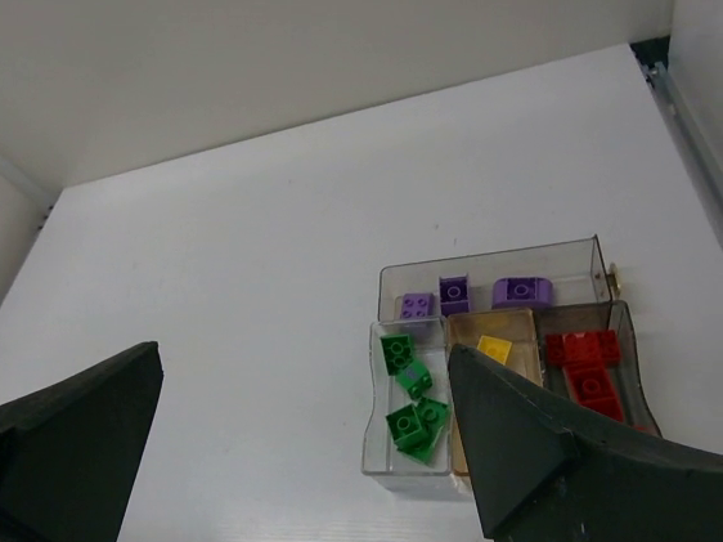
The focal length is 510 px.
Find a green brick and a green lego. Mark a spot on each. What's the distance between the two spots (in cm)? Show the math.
Green brick: pixel (416, 377), depth ≈ 52.2 cm
Green lego: pixel (398, 350), depth ≈ 54.9 cm
Gap in the image plane ≈ 2.9 cm
Depth gap = 54.9 - 52.2 = 2.7 cm
Total distance = √(gap in the image plane² + depth gap²) = √(2.9² + 2.7²) = 4.0 cm
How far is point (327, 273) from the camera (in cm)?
68.8
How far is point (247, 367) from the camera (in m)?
0.649
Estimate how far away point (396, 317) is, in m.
0.606
